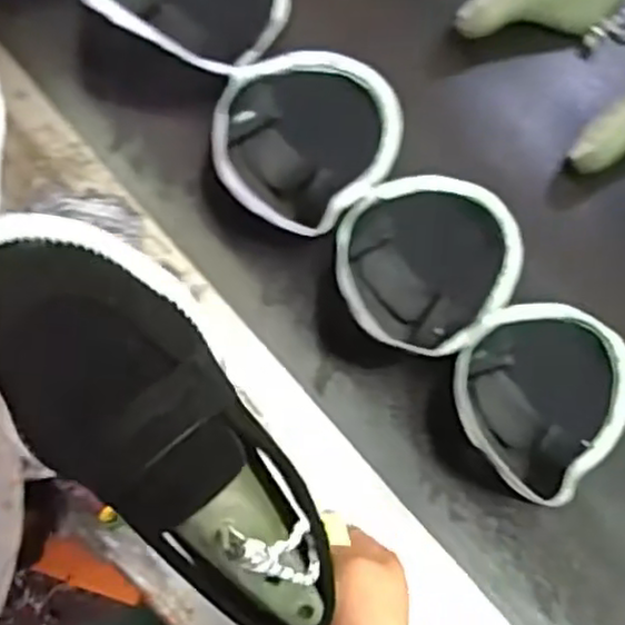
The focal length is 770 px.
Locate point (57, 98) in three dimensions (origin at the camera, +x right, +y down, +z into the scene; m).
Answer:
(-0.274, -0.227, 0.836)

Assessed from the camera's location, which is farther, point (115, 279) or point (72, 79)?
point (72, 79)

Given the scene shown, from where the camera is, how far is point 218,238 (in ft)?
2.70

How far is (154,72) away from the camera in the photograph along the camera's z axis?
822mm

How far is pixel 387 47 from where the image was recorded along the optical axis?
3.051ft

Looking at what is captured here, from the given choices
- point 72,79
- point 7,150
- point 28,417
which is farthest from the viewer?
point 72,79

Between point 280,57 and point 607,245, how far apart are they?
1.380ft

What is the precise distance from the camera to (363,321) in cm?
74.4

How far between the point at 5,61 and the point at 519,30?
57.9cm

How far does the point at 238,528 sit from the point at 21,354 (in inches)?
5.34

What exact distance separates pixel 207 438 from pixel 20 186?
0.48m

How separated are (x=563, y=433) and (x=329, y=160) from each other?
376mm

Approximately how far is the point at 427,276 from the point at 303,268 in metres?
0.13

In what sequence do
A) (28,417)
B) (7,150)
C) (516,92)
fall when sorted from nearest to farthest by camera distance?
(28,417) < (7,150) < (516,92)

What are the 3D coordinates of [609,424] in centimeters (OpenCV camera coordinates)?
(30.5, 11.7, 80.0)

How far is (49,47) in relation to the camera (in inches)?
33.08

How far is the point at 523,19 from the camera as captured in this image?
3.009ft

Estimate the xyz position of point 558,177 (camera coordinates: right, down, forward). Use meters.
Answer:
(0.282, -0.152, 0.925)

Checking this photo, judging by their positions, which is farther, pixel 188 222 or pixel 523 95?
pixel 523 95

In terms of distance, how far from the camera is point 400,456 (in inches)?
30.74

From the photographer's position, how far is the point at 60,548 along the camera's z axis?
1195 millimetres

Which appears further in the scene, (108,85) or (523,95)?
(523,95)

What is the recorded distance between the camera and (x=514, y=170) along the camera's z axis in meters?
0.92
